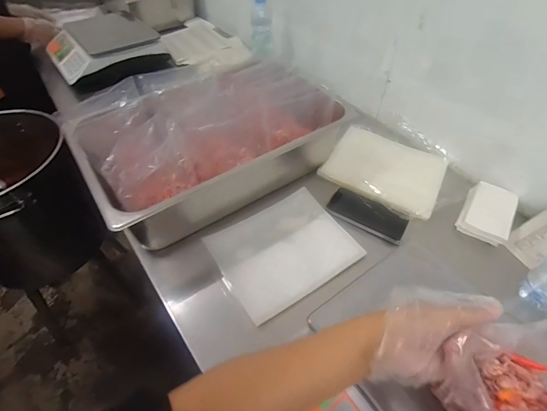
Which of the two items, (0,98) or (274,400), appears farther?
(0,98)

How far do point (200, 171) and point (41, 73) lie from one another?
0.769 meters

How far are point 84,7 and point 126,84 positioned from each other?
3.118ft

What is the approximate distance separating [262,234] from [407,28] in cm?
54.1

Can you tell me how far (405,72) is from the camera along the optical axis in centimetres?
77.0

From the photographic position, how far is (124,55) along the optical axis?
974mm

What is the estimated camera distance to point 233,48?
1158mm

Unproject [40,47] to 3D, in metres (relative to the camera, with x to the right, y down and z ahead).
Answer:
(-0.700, -0.476, 0.967)

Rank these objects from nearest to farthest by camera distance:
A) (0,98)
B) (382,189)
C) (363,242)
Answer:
(363,242), (382,189), (0,98)

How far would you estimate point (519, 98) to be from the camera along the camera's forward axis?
673mm

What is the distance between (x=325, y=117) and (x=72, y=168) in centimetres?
59.6

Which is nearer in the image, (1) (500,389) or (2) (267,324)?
(1) (500,389)

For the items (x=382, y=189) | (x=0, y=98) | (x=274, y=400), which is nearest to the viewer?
(x=274, y=400)

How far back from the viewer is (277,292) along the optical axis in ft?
1.935

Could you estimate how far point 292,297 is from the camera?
1.928 ft

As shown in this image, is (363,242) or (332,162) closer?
(363,242)

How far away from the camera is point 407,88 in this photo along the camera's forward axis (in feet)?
2.577

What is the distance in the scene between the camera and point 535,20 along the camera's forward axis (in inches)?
23.94

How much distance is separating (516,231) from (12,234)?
1069 mm

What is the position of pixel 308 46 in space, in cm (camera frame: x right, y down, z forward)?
(9.7, -44.3, 90.9)

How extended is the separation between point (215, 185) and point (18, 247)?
0.547 m

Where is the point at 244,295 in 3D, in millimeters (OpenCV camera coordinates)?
(-50, 150, 579)

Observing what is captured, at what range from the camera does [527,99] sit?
66.5 centimetres
